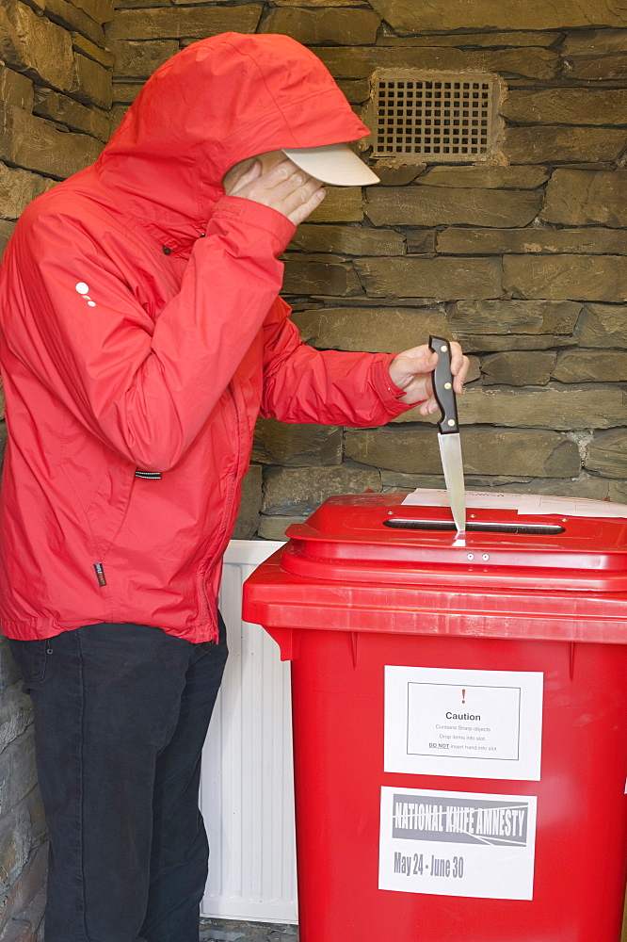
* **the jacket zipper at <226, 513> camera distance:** 1963 mm
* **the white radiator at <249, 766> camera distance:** 2401 mm
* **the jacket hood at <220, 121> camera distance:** 1810 mm
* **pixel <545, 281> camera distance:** 2549 mm
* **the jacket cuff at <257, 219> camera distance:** 1808 mm
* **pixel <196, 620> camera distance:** 1952 mm
